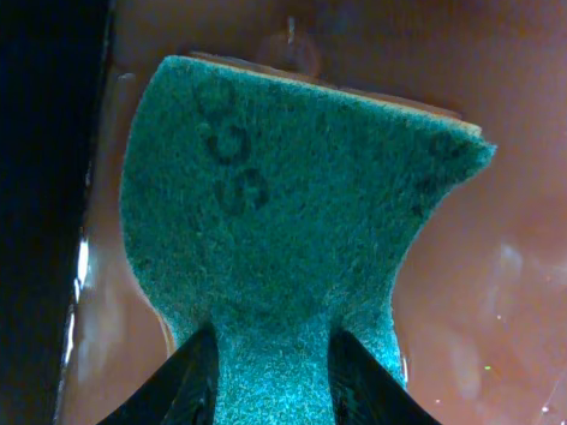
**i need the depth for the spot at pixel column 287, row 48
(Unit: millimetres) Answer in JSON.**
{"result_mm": 96}

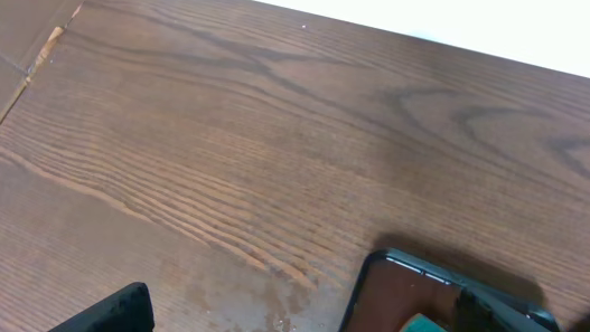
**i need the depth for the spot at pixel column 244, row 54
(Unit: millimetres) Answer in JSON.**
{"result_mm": 523}

